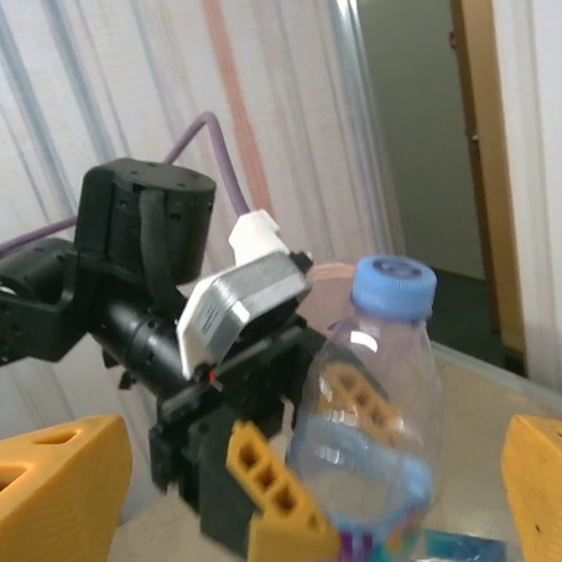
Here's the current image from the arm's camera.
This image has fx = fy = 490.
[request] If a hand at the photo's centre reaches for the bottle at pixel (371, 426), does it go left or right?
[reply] right
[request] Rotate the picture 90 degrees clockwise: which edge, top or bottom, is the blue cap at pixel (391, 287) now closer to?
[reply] bottom
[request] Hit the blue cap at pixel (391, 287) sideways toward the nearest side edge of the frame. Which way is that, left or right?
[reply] right
